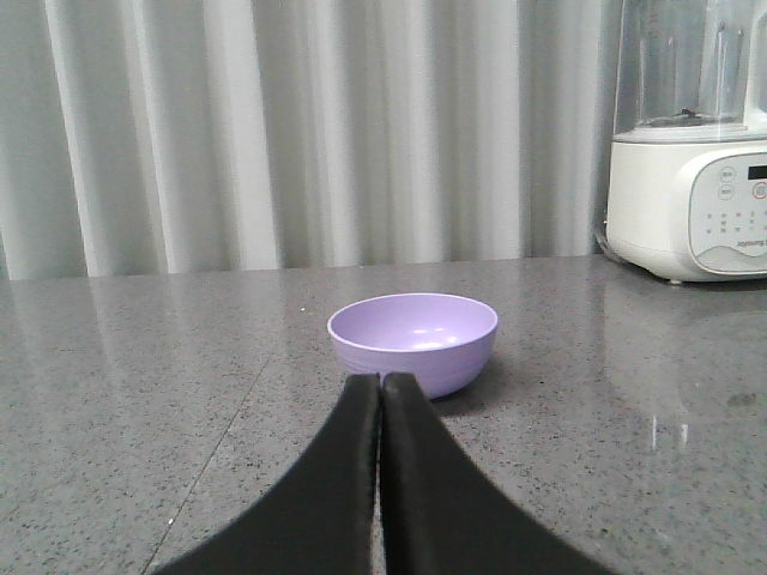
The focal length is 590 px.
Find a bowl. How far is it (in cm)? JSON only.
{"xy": [429, 336], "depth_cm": 51.0}
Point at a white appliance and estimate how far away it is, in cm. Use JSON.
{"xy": [688, 164], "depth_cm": 63.9}
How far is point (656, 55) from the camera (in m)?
0.734
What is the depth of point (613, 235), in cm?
77.7
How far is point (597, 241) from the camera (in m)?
0.864
